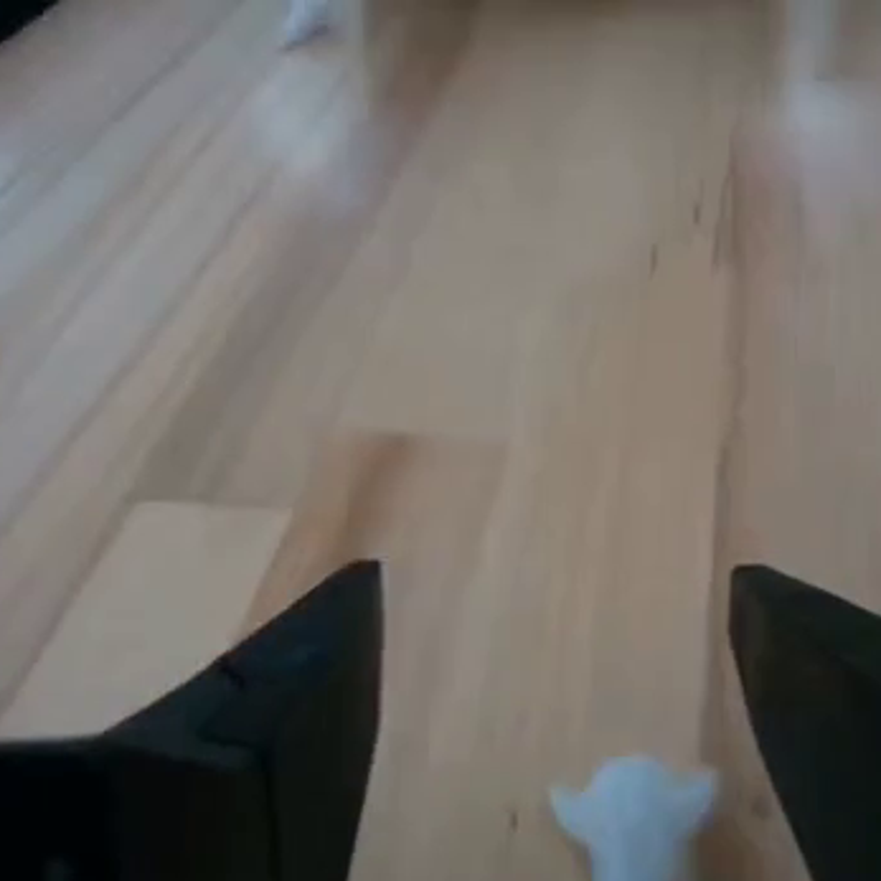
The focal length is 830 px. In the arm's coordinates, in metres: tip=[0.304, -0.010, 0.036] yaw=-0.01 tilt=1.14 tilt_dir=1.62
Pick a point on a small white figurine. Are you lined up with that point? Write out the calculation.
Small white figurine: pixel (638, 826)
Spot straight below the gripper: (605, 756)
Error right in the image ≈ 0.004 m
Error up in the image ≈ -0.013 m
Image right, in the arm's axes = (cos(yaw), sin(yaw)) = (cos(-0.01), sin(-0.01)) = (1.000, -0.010)
Image up, in the arm's axes = (-sin(yaw), cos(yaw)) = (0.010, 1.000)
Move = error right × image right + error up × image up = 0.004 × (1.000, -0.010) + (-0.013) × (0.010, 1.000) = (0.004, -0.013) m
New position = tip + move = (0.304, -0.010) + (0.004, -0.013) = (0.308, -0.023) m
Distance to move = √(0.004² + (-0.013)²) = 0.014 m
Lined up (within 0.02 m)? 0.014 < 0.02, so yes
